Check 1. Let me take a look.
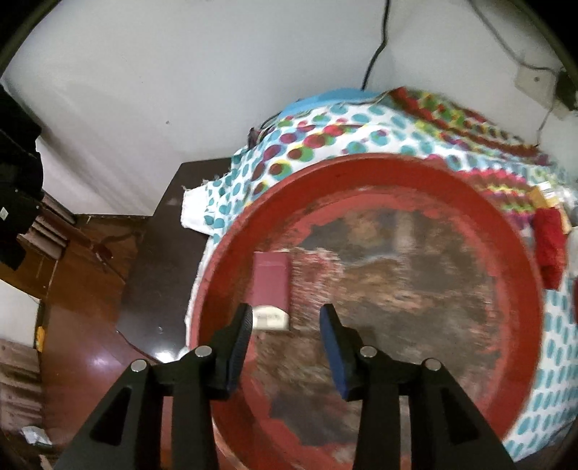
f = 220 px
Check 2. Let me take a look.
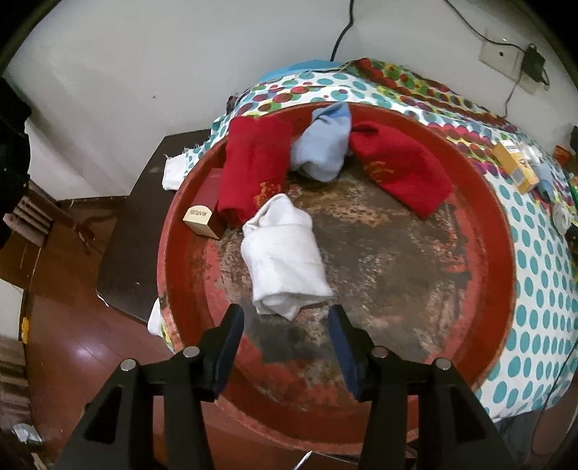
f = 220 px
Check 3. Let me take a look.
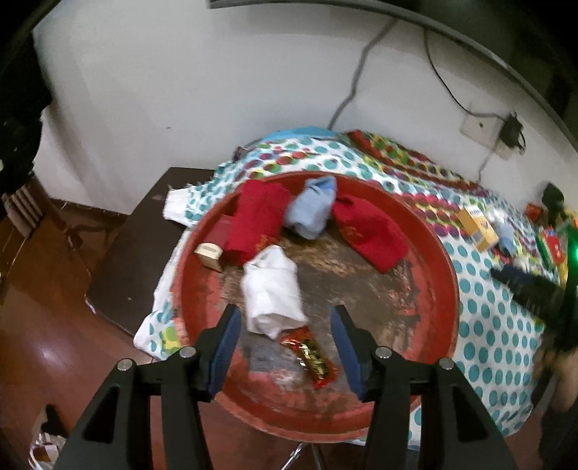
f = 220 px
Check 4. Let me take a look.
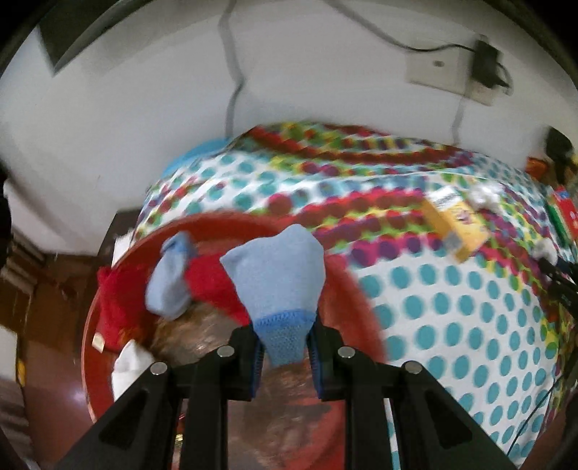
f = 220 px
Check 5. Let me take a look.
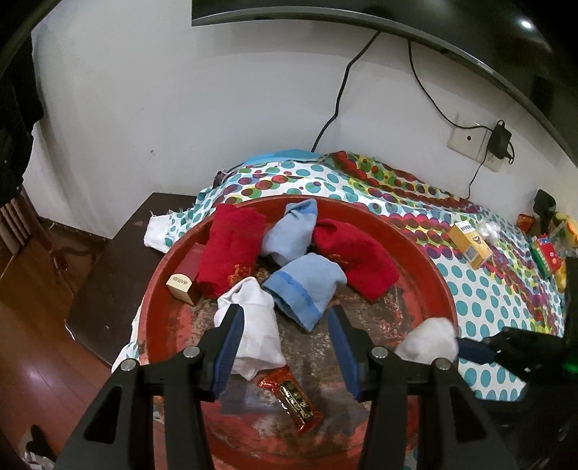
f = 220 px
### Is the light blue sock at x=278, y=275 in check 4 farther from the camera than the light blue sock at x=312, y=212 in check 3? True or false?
False

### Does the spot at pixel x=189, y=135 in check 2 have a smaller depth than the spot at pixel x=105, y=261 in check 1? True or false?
True

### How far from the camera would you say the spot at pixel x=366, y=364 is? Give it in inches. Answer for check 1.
2.8 inches

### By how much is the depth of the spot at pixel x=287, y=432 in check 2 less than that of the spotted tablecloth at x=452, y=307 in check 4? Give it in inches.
2.8 inches

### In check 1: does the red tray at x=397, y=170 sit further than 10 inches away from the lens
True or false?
False

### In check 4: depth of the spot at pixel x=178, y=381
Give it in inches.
2.5 inches

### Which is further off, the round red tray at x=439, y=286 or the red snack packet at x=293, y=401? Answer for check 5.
The round red tray

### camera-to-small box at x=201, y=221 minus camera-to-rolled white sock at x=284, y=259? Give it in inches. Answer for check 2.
1.7 inches

